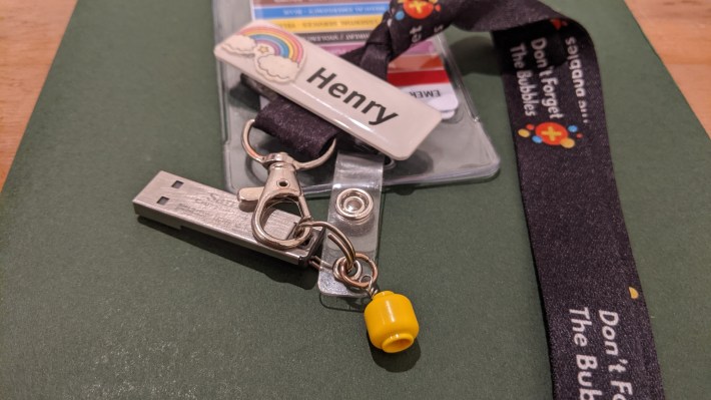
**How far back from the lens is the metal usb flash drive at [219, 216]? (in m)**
The metal usb flash drive at [219, 216] sits about 0.160 m away.

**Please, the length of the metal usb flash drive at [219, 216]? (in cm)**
It measures roughly 3.8 cm.

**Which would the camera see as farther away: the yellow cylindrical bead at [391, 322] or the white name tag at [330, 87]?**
I think the white name tag.

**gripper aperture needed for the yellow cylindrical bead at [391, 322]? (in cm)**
Looks like 0.9 cm.

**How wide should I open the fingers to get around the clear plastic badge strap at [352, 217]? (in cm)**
1.1 cm, roughly.

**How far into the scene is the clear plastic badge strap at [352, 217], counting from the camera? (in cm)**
Depth: 16.2 cm.

